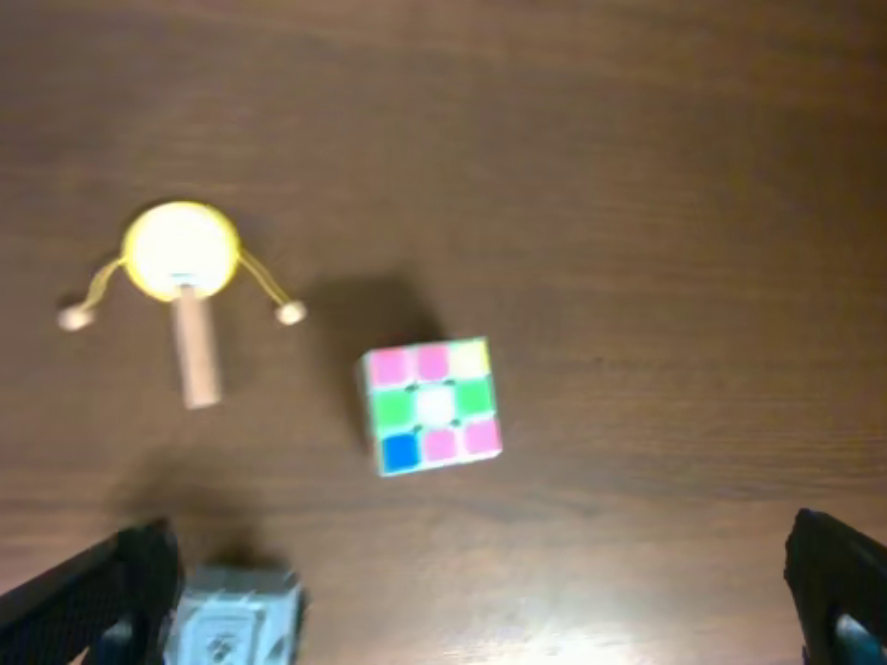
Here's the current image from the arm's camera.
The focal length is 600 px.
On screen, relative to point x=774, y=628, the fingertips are higher.
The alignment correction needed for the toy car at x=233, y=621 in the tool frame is 9.3 cm left and 13.2 cm down.
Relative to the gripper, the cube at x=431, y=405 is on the left.
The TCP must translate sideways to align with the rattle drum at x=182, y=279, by 14.4 cm left.
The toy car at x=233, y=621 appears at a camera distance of 23.6 cm.
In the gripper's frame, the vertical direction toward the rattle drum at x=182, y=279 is down.
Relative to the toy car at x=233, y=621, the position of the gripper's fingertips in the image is higher.
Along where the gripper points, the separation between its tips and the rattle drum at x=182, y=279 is 20.8 cm.
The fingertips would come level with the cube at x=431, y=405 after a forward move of 16.6 cm.
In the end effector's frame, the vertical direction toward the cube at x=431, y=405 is down.
